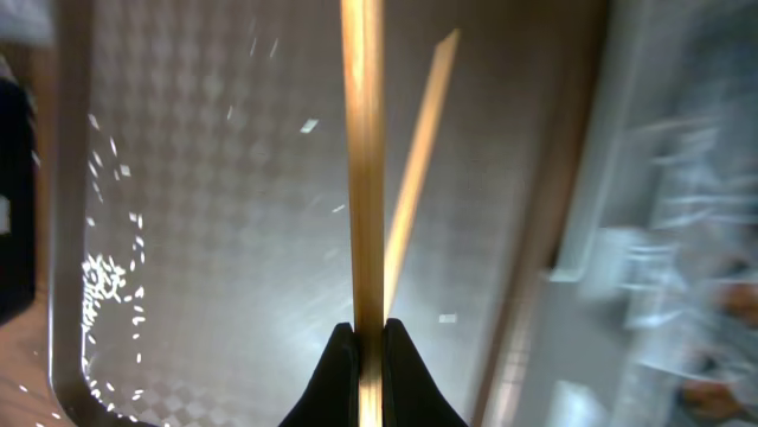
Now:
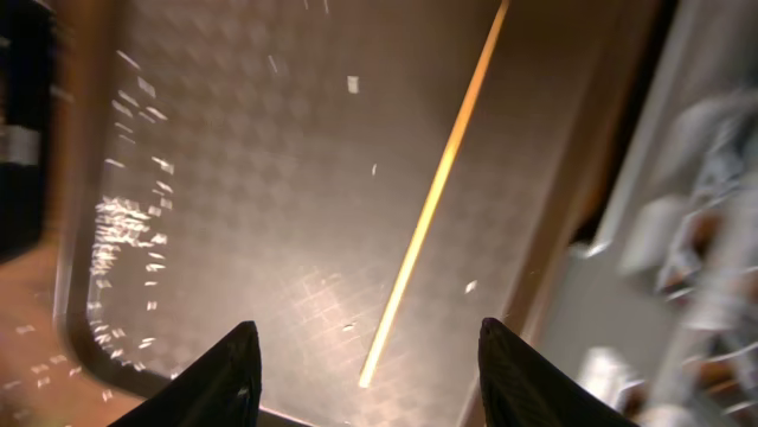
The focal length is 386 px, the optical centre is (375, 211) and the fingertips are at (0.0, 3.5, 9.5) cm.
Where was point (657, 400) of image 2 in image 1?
out of view
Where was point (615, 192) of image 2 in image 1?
[571, 216]
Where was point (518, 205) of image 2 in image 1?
[486, 230]
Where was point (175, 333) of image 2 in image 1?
[164, 384]
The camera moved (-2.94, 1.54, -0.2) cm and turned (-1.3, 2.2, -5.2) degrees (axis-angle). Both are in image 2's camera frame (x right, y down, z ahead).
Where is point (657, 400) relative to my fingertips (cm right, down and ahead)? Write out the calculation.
Match in image 1: out of view, so can't triangulate
Estimated depth: about 13.6 cm
Right of the camera: about 10.1 cm
Down from the camera: about 6.7 cm
From the fingertips = (right, down, depth) - fingertips = (10.1, 6.7, 13.6) - (0.0, 3.5, 9.5) = (10.1, 3.2, 4.1) cm
Between the fingers? no
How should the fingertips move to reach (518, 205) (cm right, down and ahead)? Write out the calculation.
Match in image 1: (486, 230)
Lens distortion: small
With the camera's turn undone = (486, 230) rotated by (1.3, -2.2, 5.2) degrees = (468, 230)
Shift in x = 468 - 518 = -50 px
Pixels from centre = 468 - 375 = 93 px
Depth = (focal length * move right - pixels from centre * move ahead) / shift = (386 * (-2.94) - 93 * (-0.2)) / (-50) = (-1134.84 - (-18.6)) / (-50) = -1116.24 / (-50) = 22.3 cm
Right of the camera = (x - centre x) * depth / focal length = (518 - 375) * 22.3 / 386 = 8.3 cm
Down from the camera = (y - centre y) * depth / focal length = (205 - 211) * 22.3 / 386 = -0.3 cm
From the fingertips = (right, down, depth) - fingertips = (8.3, -0.3, 22.3) - (0.0, 3.5, 9.5) = (8.3, -3.8, 12.8) cm
Between the fingers? no
